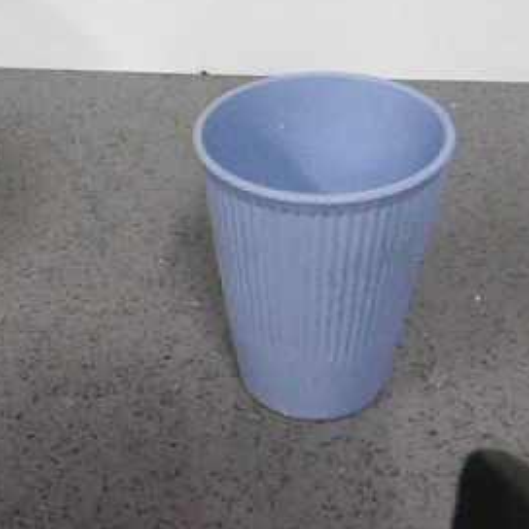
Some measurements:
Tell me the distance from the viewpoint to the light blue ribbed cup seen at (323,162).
34.0cm.

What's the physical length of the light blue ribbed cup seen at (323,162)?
11.9cm.

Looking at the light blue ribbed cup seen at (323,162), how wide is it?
6.8cm.

